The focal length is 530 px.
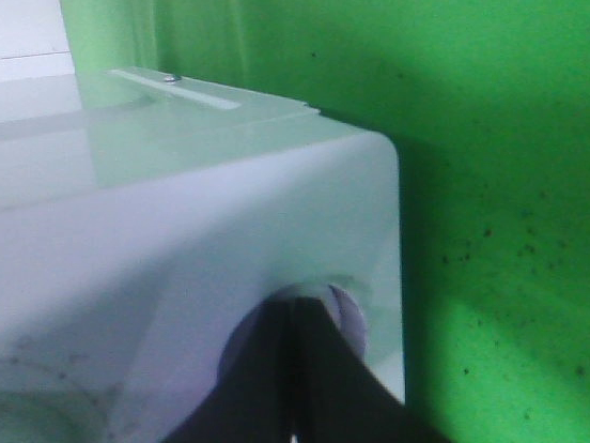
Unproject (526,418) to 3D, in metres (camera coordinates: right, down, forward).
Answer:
(0.051, 0.043, 0.122)

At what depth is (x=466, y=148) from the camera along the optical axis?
0.119 metres

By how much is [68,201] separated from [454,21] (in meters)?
0.085

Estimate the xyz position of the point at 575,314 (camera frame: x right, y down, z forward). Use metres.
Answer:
(0.052, 0.017, 0.103)

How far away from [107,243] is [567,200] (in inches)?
3.25

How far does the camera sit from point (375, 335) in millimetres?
127

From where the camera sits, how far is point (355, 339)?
12.3 centimetres

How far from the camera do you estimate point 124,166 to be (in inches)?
4.06

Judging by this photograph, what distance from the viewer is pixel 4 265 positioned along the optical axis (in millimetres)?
85

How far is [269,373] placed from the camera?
0.285ft

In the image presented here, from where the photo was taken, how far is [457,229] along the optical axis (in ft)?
0.415

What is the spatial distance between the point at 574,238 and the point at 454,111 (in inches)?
1.46

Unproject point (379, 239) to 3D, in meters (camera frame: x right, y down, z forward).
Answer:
(0.019, 0.004, 0.120)

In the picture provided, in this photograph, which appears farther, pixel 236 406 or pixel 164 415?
pixel 164 415

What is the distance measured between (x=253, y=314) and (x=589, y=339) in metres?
0.063

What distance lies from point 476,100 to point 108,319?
85 mm

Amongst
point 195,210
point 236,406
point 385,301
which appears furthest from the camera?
point 385,301

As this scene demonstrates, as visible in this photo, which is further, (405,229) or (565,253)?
(405,229)

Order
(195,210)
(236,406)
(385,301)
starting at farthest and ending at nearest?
1. (385,301)
2. (195,210)
3. (236,406)

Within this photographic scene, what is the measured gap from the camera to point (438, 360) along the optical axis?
0.144 metres

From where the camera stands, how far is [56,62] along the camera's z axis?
736 mm

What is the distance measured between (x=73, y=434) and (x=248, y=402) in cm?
3.7

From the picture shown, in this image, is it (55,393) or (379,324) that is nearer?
(55,393)
